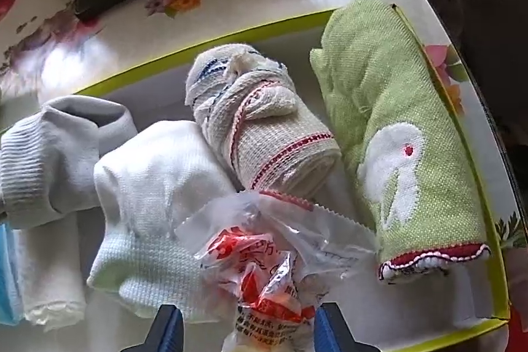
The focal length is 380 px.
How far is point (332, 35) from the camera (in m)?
0.142
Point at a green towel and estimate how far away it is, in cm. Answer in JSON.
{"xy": [394, 131], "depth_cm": 12.0}
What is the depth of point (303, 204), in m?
0.135
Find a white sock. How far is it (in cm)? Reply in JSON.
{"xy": [154, 217], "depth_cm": 14.3}
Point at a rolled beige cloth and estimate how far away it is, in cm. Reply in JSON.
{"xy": [265, 131], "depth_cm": 14.1}
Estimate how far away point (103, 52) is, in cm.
23.7
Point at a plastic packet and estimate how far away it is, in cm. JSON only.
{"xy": [265, 278], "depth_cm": 13.2}
